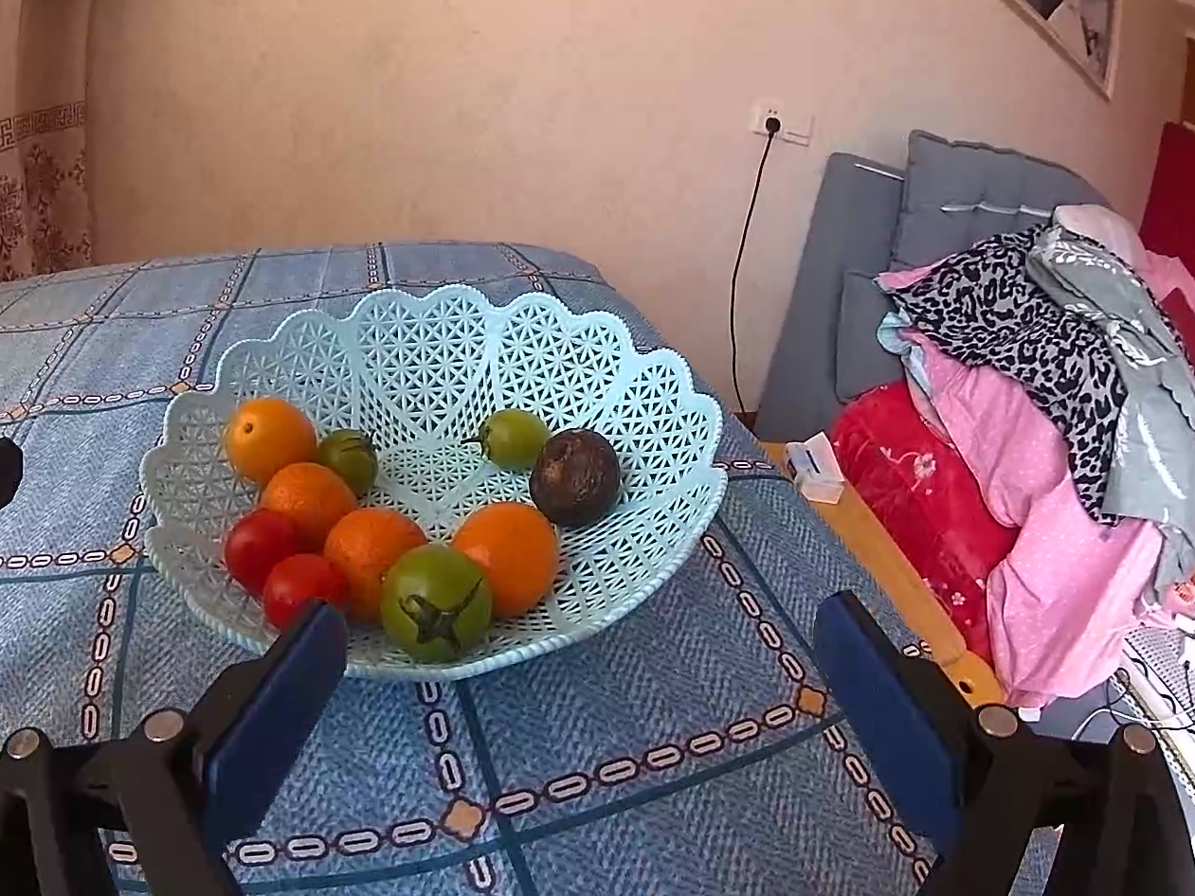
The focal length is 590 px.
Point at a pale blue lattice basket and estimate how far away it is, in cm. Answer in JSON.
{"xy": [414, 370], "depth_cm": 29.0}
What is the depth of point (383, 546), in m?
0.178
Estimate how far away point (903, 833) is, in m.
0.136
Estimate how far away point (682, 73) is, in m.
1.095
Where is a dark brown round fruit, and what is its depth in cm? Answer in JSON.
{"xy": [577, 477], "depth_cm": 22.1}
